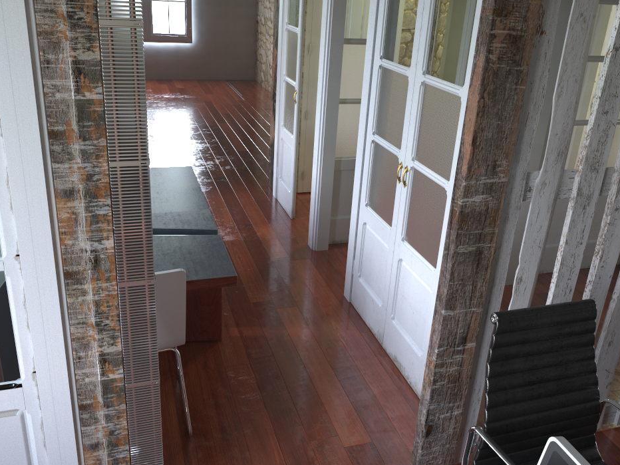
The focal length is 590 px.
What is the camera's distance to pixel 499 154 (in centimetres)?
204

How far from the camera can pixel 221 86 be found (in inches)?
421

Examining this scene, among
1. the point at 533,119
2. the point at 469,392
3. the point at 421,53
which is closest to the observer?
the point at 533,119

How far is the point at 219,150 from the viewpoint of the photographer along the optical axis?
6.99m

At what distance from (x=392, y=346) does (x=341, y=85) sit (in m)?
1.96

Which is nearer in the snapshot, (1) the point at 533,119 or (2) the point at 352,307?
(1) the point at 533,119

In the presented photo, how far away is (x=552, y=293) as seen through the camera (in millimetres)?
2467

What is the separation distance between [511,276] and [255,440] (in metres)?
2.38

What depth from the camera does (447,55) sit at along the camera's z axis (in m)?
2.61

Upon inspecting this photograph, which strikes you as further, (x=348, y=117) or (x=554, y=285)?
(x=348, y=117)

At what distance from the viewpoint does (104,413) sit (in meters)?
2.08

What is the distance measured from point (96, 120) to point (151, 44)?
978 centimetres

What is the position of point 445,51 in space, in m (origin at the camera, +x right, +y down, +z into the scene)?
(0.61, -0.82, 2.62)

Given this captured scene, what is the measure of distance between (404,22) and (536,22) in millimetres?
1183

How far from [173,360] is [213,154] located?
154 inches

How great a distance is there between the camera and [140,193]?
70.0 inches

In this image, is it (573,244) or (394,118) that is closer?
(573,244)

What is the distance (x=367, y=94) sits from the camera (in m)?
3.41

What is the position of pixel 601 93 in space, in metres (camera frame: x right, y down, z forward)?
(1.07, -0.51, 2.12)

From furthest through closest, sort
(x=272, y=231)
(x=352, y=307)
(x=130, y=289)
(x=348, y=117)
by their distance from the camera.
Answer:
(x=272, y=231) > (x=348, y=117) > (x=352, y=307) > (x=130, y=289)

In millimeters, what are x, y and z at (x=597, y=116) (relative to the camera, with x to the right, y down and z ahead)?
(1068, -432, 2157)

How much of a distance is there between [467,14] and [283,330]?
210cm

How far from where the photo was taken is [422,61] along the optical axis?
2.79 m
